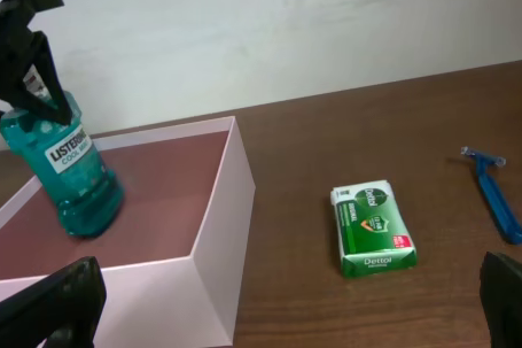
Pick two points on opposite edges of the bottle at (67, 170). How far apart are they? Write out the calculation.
Real size ≈ 12.9 cm
Opposite edges: (39, 119), (102, 234)
Size in the image = sqrt((102 - 39)^2 + (234 - 119)^2) = 131 px
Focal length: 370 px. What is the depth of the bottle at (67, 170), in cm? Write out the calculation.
Depth = focal length * real size / size in the image = 370 * 12.9 / 131 = 36.4 cm
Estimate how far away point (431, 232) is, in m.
0.32
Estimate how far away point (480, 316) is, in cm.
24.8
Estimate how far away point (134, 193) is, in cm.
43.8
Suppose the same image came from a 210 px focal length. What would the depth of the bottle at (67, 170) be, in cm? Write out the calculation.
Depth = focal length * real size / size in the image = 210 * 12.9 / 131 = 20.7 cm
